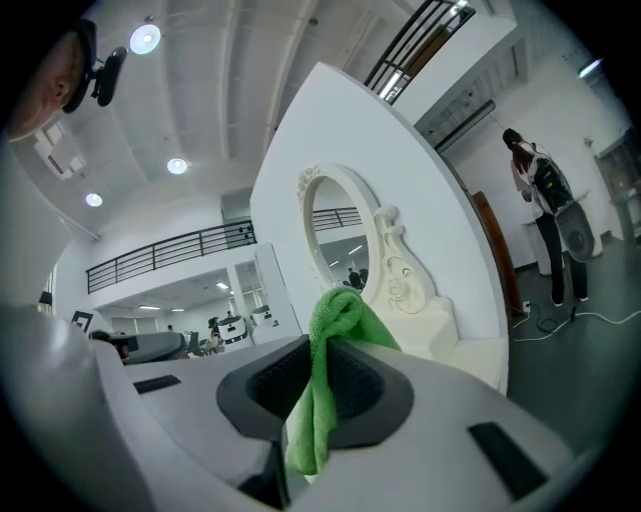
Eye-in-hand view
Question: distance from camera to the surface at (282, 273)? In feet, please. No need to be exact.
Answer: 6 ft.

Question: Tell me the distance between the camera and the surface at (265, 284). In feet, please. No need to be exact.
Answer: 6 ft.

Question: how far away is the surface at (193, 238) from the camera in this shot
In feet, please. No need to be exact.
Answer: 12 ft.

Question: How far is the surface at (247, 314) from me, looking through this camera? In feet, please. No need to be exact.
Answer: 11 ft.

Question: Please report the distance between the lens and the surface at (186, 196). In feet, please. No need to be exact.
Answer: 12 ft.

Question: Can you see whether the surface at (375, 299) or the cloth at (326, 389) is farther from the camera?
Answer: The surface at (375, 299).

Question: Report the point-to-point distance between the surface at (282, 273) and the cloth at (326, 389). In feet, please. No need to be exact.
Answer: 6 ft.

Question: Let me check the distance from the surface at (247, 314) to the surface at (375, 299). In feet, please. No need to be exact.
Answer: 12 ft.

